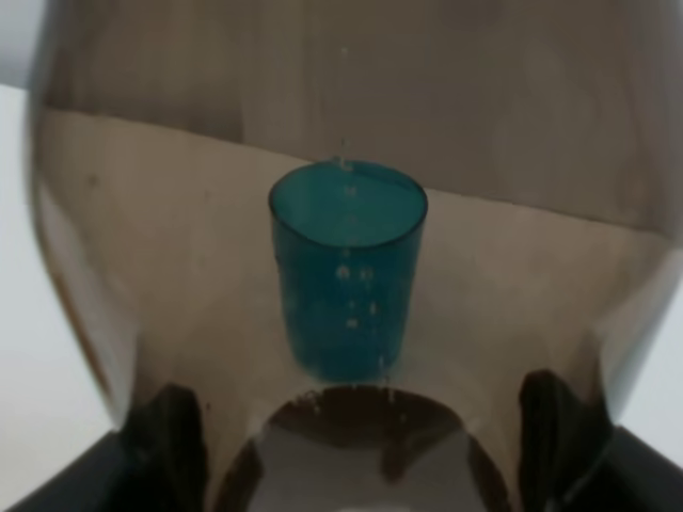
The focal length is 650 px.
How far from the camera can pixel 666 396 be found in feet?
1.112

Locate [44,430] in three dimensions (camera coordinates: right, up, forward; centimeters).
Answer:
(-13.1, -7.6, 28.8)

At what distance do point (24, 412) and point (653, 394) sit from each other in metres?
0.306

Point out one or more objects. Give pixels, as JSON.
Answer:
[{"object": "teal cup", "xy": [347, 267]}, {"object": "bottle", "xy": [160, 236]}]

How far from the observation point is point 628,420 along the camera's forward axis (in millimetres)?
325

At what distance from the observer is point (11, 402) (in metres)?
0.297

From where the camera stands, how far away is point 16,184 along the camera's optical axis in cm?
41.8

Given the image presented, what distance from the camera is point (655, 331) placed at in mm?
374

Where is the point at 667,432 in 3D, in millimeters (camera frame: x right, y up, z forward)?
(158, -86, 321)

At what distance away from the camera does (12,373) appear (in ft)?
1.013

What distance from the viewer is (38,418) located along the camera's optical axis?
292 millimetres

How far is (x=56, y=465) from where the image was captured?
276mm
